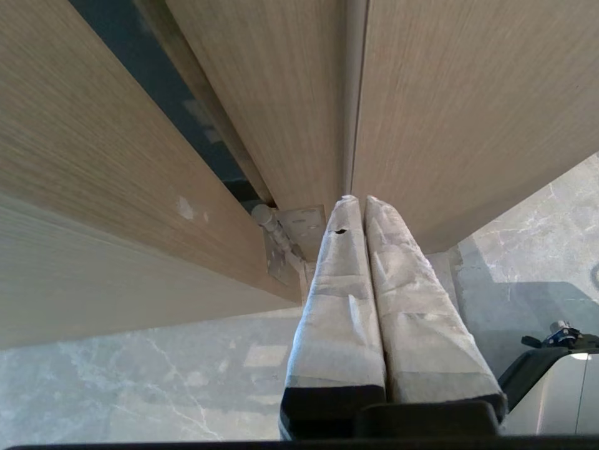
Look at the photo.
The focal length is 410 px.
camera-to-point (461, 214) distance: 40.6 cm
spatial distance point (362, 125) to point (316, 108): 2.3 cm
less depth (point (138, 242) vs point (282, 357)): point (138, 242)
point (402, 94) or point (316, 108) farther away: point (316, 108)
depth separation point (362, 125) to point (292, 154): 5.7 cm
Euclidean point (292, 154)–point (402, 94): 9.3 cm
